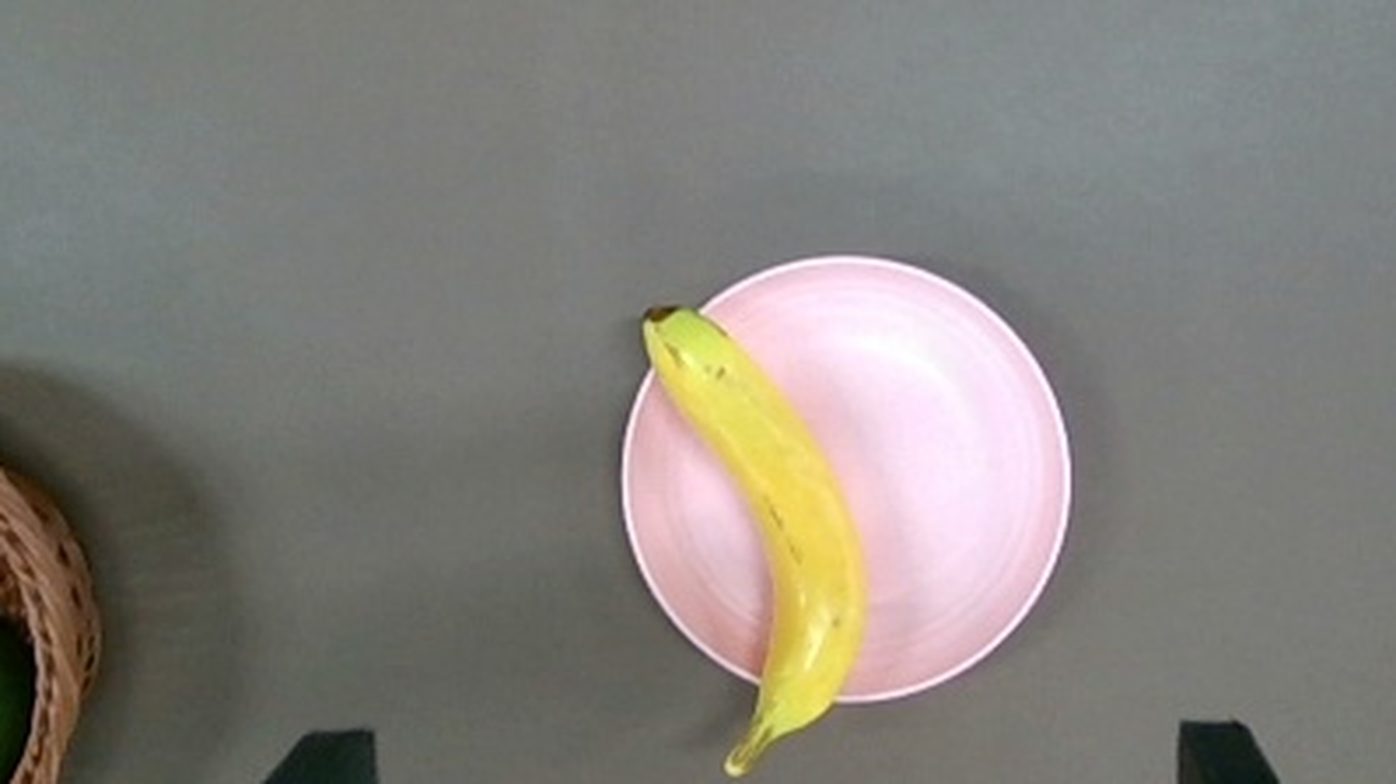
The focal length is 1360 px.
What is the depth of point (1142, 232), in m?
0.614
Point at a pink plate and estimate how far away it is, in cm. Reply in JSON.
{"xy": [925, 400], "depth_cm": 61.4}
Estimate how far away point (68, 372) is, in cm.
62.4
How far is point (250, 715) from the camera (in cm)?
62.7
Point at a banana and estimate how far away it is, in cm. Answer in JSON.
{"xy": [725, 393], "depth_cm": 56.4}
